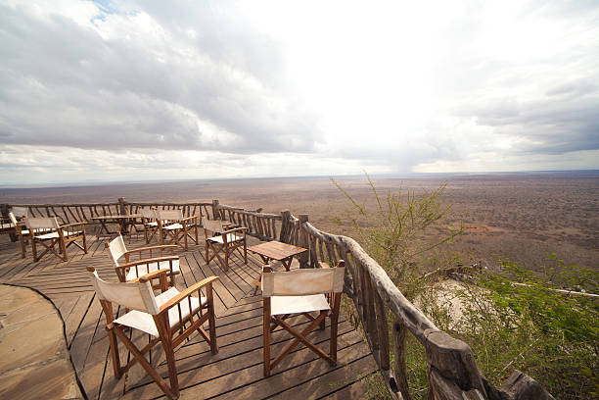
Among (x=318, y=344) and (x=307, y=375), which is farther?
(x=318, y=344)

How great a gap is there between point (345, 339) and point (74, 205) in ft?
29.3

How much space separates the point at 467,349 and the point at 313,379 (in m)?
1.52

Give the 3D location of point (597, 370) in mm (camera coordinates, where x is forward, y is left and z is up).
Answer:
(1582, -2114, -1204)

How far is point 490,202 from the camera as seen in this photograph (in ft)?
94.8

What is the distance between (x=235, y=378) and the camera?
6.51ft

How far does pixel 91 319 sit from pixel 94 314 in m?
0.11

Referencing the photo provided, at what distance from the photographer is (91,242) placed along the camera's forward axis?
601 centimetres

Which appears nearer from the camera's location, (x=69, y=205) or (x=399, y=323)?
(x=399, y=323)

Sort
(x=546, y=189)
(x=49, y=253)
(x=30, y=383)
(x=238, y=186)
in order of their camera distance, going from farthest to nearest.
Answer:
(x=238, y=186) → (x=546, y=189) → (x=49, y=253) → (x=30, y=383)

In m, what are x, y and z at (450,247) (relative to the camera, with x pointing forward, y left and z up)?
(11.71, -7.94, -2.49)

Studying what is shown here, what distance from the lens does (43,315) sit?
285 cm

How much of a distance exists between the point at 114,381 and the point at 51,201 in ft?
210

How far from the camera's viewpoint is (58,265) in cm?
443

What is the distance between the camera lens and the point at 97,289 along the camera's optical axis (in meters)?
1.76

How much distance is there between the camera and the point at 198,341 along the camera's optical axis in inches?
94.7

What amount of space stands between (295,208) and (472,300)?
23200 millimetres

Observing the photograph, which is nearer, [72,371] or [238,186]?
[72,371]

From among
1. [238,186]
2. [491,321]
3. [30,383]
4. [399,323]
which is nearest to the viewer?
[399,323]

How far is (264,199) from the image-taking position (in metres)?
37.4

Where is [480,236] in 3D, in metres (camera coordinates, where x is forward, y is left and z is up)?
(14.16, -11.46, -2.33)

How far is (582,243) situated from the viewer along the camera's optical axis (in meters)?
13.3

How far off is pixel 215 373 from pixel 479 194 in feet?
152
